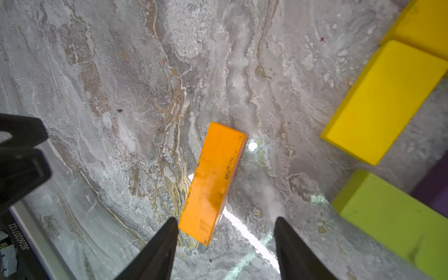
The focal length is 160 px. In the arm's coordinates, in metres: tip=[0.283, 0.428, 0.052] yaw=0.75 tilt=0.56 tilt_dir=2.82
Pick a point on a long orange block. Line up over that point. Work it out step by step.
Long orange block: at (213, 181)
Spot straight below the gripper: (237, 204)
Gap right in the picture ~ -0.016 m
Gap up in the picture ~ 0.020 m
Picture right, in the arm's axes = (cos(yaw), sin(yaw)) = (cos(0.75), sin(0.75)) = (0.732, 0.682)
Picture up, in the arm's axes = (-sin(yaw), cos(yaw)) = (-0.682, 0.732)
Move = gap right * picture right + gap up * picture up = -0.016 * (0.732, 0.682) + 0.020 * (-0.682, 0.732) = (-0.025, 0.004) m
Goal = tip + move = (0.283, 0.428) + (-0.025, 0.004) = (0.258, 0.432) m
Distance to move = sqrt((-0.025)**2 + 0.004**2) = 0.025 m
Lined up before the move (within 0.02 m)? 0.025 >= 0.02, so no
